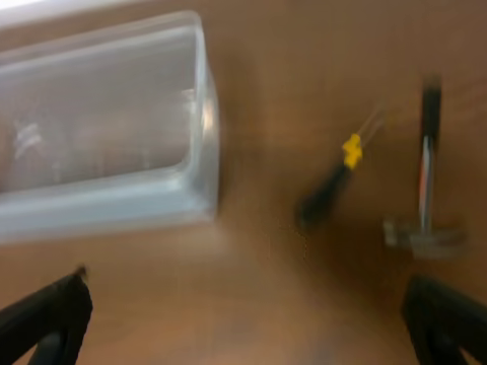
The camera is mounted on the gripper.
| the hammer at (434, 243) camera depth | 0.273 m. |
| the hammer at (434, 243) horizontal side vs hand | Right. |
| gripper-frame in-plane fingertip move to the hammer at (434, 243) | Right by 0.159 m, then down by 0.090 m. |
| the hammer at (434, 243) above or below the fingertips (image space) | Above. |
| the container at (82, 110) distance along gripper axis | 0.361 m. |
